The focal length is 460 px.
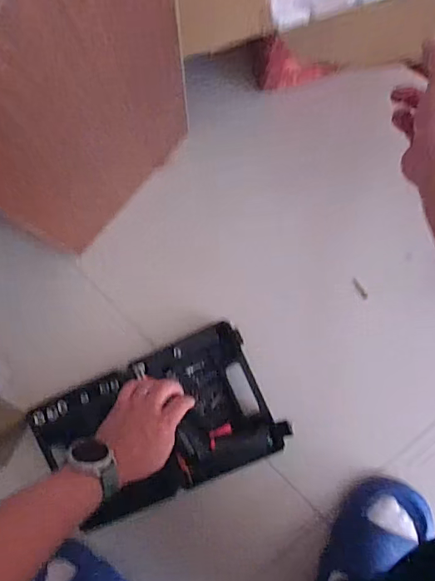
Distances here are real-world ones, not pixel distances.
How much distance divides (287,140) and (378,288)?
9.79 inches

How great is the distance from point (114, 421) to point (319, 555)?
389 mm

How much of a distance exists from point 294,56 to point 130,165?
252mm

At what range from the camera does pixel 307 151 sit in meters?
0.732

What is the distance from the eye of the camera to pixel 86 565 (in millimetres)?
630

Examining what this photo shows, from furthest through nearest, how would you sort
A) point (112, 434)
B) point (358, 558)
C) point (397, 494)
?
1. point (397, 494)
2. point (358, 558)
3. point (112, 434)

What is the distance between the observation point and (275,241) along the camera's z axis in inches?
30.21

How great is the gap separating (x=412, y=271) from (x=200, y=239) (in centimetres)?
30.9

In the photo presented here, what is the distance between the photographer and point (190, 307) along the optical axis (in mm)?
769

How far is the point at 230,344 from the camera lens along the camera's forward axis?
0.677m

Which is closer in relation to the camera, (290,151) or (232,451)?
(232,451)

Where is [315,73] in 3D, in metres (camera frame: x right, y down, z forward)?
(0.122, -0.271, 0.696)

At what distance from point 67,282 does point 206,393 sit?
27.3 cm

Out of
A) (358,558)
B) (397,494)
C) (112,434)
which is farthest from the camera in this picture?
(397,494)

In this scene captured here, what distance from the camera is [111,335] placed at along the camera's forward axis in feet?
2.347

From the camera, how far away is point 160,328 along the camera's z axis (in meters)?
0.750

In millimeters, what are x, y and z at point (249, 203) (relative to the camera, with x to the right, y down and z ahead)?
(44, -124, 757)

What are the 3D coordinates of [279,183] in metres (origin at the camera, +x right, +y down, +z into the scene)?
(0.087, -0.149, 0.748)

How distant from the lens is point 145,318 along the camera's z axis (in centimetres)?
73.9

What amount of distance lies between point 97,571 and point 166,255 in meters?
0.507

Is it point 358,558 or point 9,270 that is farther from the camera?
point 9,270

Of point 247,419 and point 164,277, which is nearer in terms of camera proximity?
point 247,419

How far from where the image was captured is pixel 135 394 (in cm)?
54.9
